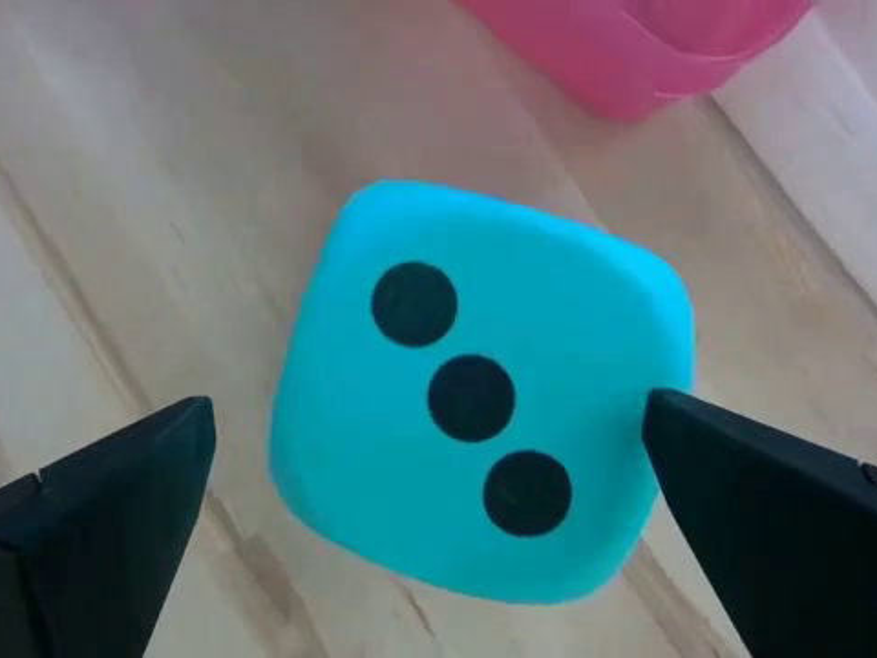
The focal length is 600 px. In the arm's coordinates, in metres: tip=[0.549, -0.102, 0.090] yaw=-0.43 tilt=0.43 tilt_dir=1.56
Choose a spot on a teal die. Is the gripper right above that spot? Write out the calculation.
Teal die: at (470, 412)
Where the gripper would land: (446, 419)
Gap right in the image ≈ 0.005 m
Gap up in the image ≈ 0.001 m
Image right, in the arm's axes = (cos(yaw), sin(yaw)) = (cos(-0.43), sin(-0.43)) = (0.909, -0.417)
Image up, in the arm's axes = (-sin(yaw), cos(yaw)) = (0.417, 0.909)
Move = gap right · image right + gap up · image up = 0.005 · (0.909, -0.417) + 0.001 · (0.417, 0.909) = (0.005, -0.001) m
Target = tip + move = (0.549, -0.102) + (0.005, -0.001) = (0.554, -0.103) m
Length of the move = √(0.005² + (-0.001)²) = 0.005 m
Lined up (within 0.02 m)? 0.005 < 0.02, so yes
